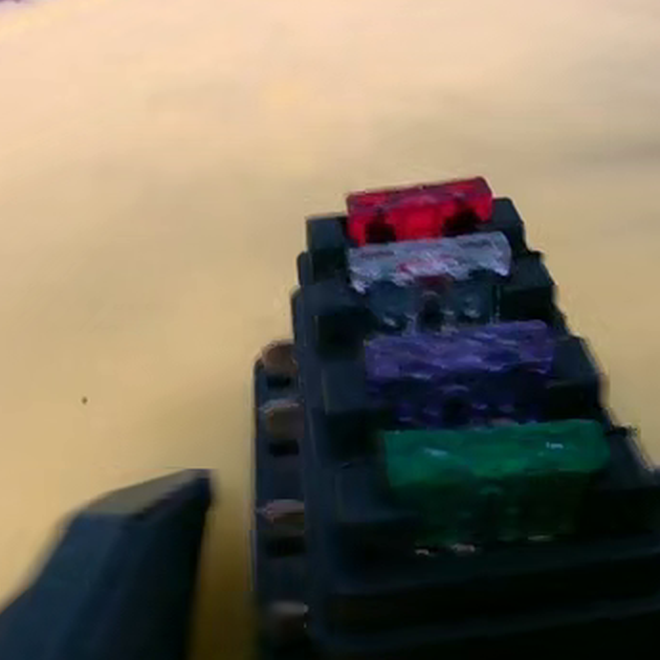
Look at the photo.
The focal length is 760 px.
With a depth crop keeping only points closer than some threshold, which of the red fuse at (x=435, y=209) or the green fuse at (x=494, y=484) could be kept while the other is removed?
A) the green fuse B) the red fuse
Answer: A
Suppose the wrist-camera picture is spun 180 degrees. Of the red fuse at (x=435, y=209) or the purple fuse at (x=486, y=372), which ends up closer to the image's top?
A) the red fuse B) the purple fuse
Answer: B
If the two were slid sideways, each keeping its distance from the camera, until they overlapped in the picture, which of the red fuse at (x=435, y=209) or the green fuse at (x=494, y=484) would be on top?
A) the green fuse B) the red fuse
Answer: A
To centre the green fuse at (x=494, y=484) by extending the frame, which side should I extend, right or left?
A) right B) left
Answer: A
